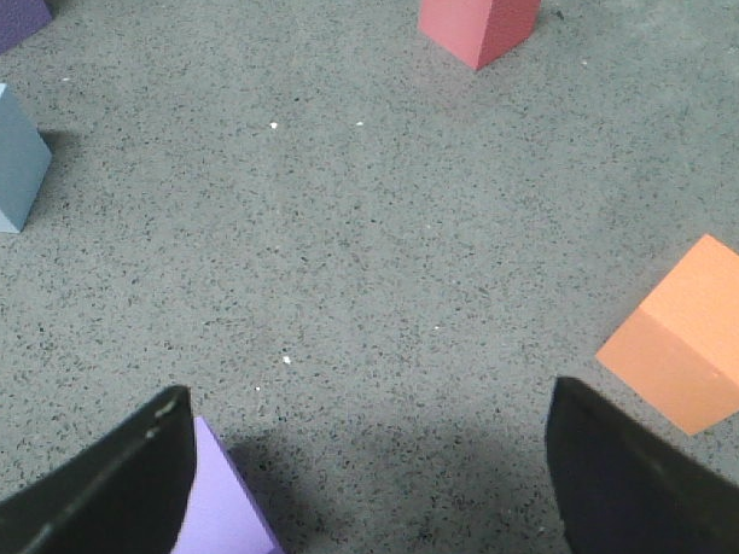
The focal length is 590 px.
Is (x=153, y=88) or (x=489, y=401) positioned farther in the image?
(x=153, y=88)

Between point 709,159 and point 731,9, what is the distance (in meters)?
0.173

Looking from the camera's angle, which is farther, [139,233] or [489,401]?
[139,233]

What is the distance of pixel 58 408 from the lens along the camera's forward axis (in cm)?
30.2

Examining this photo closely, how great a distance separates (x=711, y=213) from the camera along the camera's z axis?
14.81 inches

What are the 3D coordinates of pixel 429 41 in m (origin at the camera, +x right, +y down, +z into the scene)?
(0.045, -0.177, 0.446)

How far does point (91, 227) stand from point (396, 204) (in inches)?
7.23

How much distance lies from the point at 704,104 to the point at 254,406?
1.216 feet

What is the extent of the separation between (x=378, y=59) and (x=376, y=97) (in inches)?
1.50

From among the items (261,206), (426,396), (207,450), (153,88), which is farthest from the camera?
(153,88)

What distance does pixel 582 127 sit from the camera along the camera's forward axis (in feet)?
1.340

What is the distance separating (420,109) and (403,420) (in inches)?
8.59

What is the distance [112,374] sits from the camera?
0.312 m

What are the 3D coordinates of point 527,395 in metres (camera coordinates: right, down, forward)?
(0.083, 0.062, 0.314)

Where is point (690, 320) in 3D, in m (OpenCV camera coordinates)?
(0.144, 0.019, 0.269)

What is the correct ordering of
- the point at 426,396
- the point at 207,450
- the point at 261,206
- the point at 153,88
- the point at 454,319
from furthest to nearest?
the point at 153,88 > the point at 261,206 > the point at 454,319 > the point at 426,396 > the point at 207,450

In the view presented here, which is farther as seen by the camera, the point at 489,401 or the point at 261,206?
the point at 261,206

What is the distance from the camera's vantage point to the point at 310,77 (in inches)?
16.65

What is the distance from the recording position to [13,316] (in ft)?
1.069

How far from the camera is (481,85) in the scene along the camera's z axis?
1.393 feet

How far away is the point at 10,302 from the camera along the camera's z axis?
0.330 metres

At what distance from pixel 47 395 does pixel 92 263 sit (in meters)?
0.077

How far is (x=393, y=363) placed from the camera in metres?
0.320
